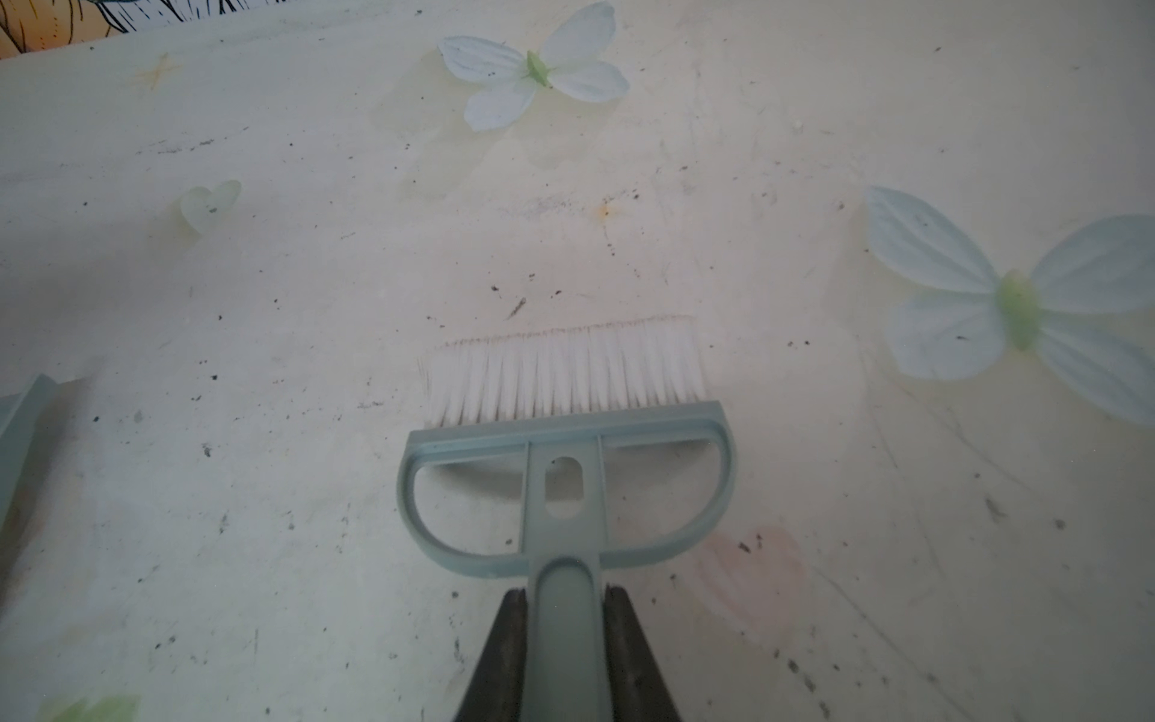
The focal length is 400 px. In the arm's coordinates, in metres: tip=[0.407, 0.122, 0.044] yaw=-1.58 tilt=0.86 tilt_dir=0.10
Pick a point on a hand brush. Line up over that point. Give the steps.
Hand brush: pixel (547, 397)
Spot straight below the gripper: (576, 598)
Offset right in the picture ≈ -0.010 m
Offset up in the picture ≈ 0.063 m
Picture right, in the arm's axes = (cos(yaw), sin(yaw)) = (cos(-1.58), sin(-1.58)) = (-0.009, -1.000)
Picture up, in the arm's axes = (-sin(yaw), cos(yaw)) = (1.000, -0.009)
Move = offset right × picture right + offset up × picture up = -0.010 × (-0.009, -1.000) + 0.063 × (1.000, -0.009) = (0.063, 0.009) m
New position = tip + move = (0.407, 0.122) + (0.063, 0.009) = (0.470, 0.131) m
Distance to move = √(0.063² + 0.009²) = 0.064 m
Lined up before the move (within 0.02 m)? 0.064 ≥ 0.02, so no
